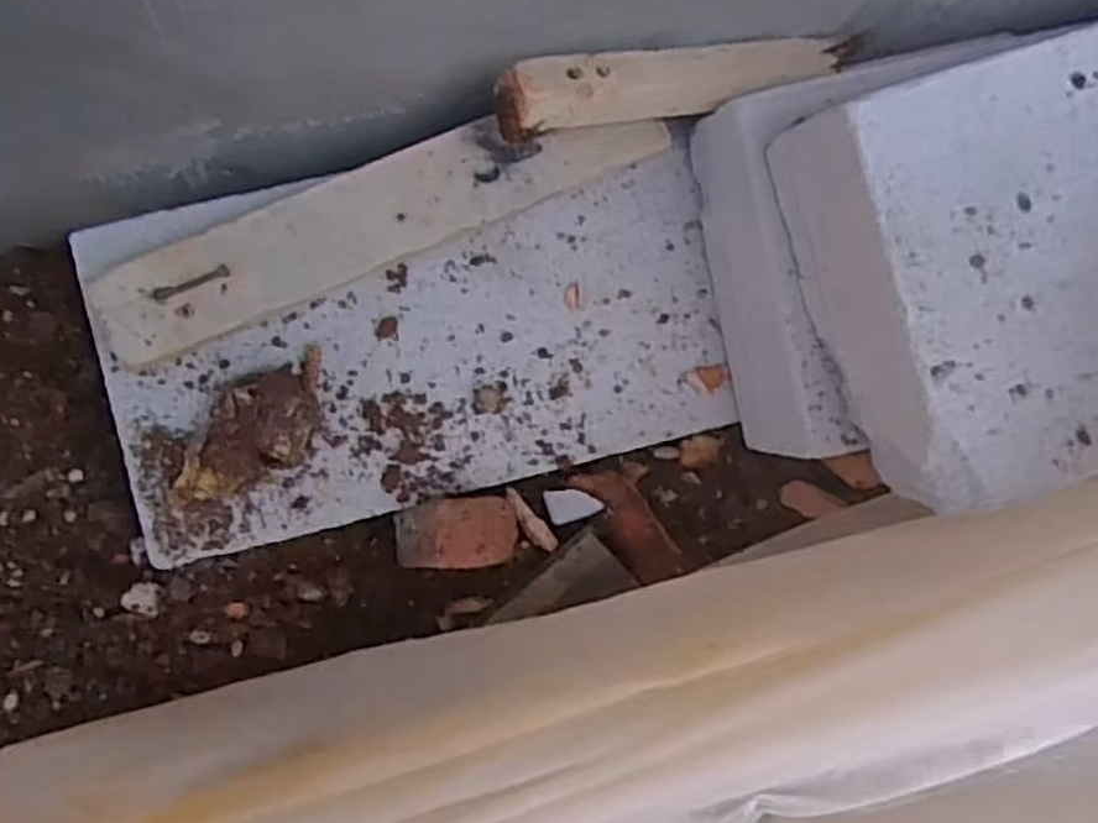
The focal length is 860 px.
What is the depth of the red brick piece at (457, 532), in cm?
51.9
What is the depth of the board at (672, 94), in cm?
47.9
